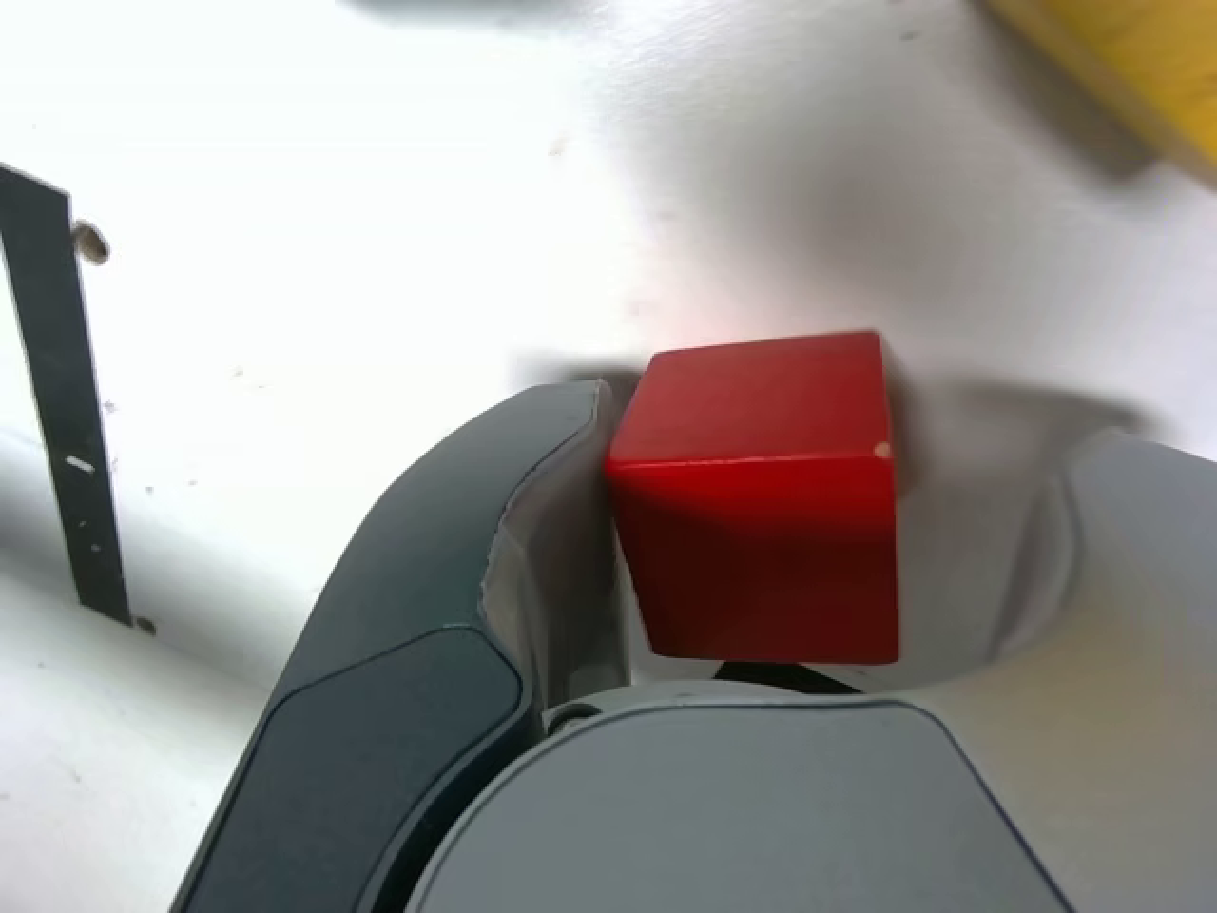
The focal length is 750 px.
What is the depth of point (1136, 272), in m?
0.111
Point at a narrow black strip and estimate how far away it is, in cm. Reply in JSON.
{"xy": [67, 400], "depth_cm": 19.0}
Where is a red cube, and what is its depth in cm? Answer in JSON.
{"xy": [761, 497], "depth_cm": 10.3}
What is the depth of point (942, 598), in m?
0.153
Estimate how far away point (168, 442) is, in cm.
18.9
